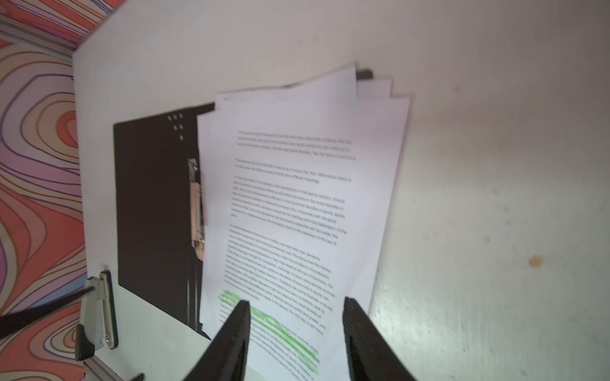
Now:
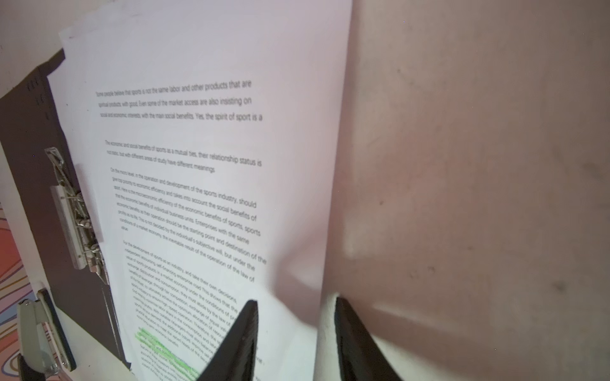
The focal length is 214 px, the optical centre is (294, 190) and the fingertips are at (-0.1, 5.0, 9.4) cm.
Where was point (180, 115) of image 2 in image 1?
[301, 151]
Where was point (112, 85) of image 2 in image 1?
[253, 129]
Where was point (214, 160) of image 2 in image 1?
[320, 176]
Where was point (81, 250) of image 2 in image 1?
[199, 227]
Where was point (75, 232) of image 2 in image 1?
[195, 216]
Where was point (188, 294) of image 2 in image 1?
[279, 259]
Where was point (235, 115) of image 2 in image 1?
[339, 155]
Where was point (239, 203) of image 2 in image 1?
[333, 200]
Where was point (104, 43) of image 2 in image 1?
[254, 107]
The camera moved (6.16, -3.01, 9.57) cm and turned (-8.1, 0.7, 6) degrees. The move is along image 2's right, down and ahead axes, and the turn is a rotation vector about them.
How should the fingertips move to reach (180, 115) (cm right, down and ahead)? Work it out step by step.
Same point in image 1: (301, 151)
Lens distortion: small
Corrected for the turn = (301, 151) rotated by (8.1, -0.7, -6) degrees = (293, 118)
Shift in x = 293 - 180 = 113 px
Pixels from centre = 293 - 294 = -1 px
Depth = (focal length × move right - pixels from centre × move ahead) / shift = (214 × 6.16 - (-1) × 9.57) / 113 = (1318.24 - (-9.57)) / 113 = 1327.81 / 113 = 11.8 cm
Right of the camera ≈ -6.3 cm
Down from the camera ≈ -3.9 cm
Offset = (right, down, depth) - fingertips = (-6.3, -3.9, 11.8) - (-0.1, 5.0, 9.4) = (-6.2, -8.9, 2.4) cm
Between the fingers? no
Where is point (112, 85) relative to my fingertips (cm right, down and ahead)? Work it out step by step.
Same point in image 1: (253, 129)
Lens distortion: small
Corrected for the turn = (253, 129) rotated by (8.1, -0.7, -6) degrees = (240, 100)
Shift in x = 240 - 112 = 128 px
Pixels from centre = 240 - 294 = -54 px
Depth = (focal length × move right - pixels from centre × move ahead) / shift = (214 × 6.16 - (-54) × 9.57) / 128 = (1318.24 - (-516.78)) / 128 = 1835.02 / 128 = 14.3 cm
Right of the camera ≈ -12.1 cm
Down from the camera ≈ -6.6 cm
Offset = (right, down, depth) - fingertips = (-12.1, -6.6, 14.3) - (-0.1, 5.0, 9.4) = (-12.0, -11.6, 4.9) cm
Between the fingers? no
